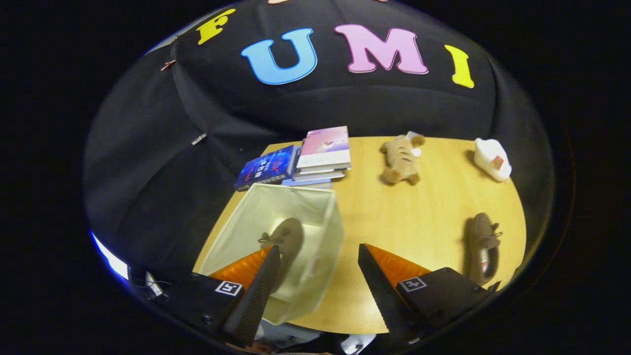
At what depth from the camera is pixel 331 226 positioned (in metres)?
0.27

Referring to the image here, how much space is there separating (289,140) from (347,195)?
54.3 centimetres

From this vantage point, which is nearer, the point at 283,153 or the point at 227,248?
the point at 227,248

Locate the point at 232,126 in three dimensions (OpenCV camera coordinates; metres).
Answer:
(-0.509, -0.381, 0.791)

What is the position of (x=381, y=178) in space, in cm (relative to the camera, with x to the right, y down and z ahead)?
(19.5, -2.1, 49.2)

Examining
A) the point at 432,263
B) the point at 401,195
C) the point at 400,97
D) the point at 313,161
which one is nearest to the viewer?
the point at 432,263

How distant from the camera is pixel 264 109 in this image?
69.4 cm

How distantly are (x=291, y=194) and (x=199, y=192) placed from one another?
79.1cm

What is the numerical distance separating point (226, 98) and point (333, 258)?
0.94m

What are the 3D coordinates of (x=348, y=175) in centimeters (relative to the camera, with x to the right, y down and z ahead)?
(9.6, -3.1, 53.8)

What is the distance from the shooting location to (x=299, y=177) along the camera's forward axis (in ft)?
1.64

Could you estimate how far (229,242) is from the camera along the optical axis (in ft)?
0.89

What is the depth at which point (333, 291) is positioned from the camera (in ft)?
0.93

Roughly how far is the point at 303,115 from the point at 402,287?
0.78 m

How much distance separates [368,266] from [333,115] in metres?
0.71

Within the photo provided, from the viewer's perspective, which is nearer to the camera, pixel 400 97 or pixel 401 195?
pixel 401 195

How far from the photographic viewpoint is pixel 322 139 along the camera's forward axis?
56.6 centimetres

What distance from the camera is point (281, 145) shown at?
0.83 m

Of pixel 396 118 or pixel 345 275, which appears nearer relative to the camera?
pixel 345 275

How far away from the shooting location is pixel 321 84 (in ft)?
1.83

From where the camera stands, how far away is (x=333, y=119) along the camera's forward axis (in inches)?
27.48

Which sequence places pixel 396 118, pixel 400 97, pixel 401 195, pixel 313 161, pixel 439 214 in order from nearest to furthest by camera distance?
1. pixel 439 214
2. pixel 401 195
3. pixel 313 161
4. pixel 400 97
5. pixel 396 118

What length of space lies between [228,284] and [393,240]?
0.37m
